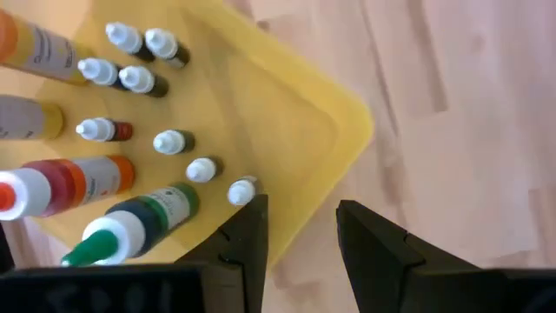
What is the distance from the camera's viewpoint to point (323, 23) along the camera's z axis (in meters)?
0.23

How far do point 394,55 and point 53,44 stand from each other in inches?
9.94

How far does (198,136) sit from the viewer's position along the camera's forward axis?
238 mm

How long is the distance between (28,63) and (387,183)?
271mm

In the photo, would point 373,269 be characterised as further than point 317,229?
No

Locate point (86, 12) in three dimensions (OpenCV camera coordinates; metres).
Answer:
(-0.165, -0.124, 0.236)

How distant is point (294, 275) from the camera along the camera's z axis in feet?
0.80

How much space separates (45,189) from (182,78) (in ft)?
0.41

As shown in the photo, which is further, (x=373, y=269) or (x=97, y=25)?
(x=97, y=25)

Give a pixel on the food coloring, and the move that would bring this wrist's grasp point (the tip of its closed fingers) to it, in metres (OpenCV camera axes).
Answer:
[174, 141], offset (-0.086, -0.032, 0.091)

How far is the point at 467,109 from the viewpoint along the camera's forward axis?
22.4 cm

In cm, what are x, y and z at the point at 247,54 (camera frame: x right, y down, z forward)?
(-2.7, -8.6, 23.1)

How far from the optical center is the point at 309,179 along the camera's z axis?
0.24 m

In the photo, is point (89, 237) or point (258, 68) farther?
point (258, 68)

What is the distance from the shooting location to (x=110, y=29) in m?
0.19

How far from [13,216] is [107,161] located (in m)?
0.07

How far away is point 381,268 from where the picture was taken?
71 mm

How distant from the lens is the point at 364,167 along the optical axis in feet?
0.76
